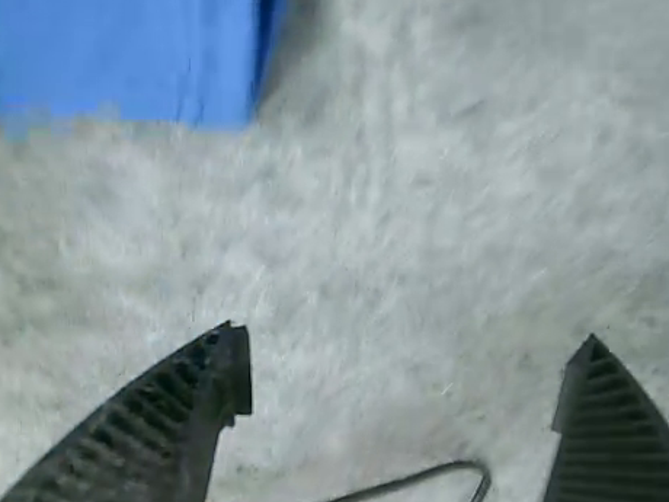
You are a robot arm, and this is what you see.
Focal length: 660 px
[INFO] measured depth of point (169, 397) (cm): 11
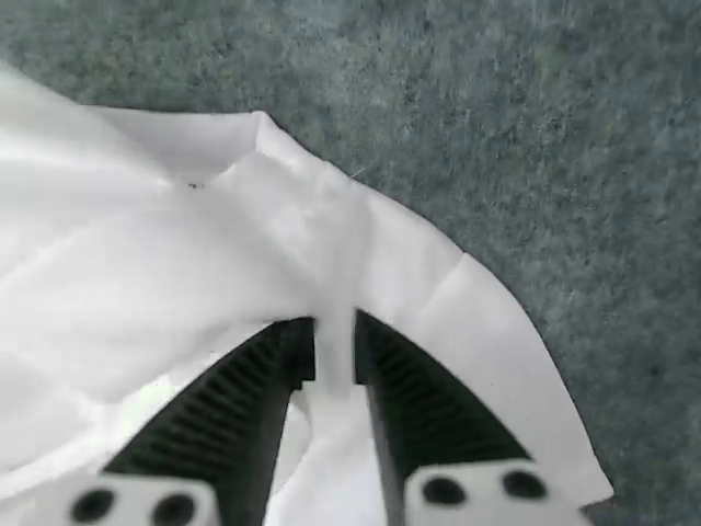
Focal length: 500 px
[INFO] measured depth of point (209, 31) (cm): 15
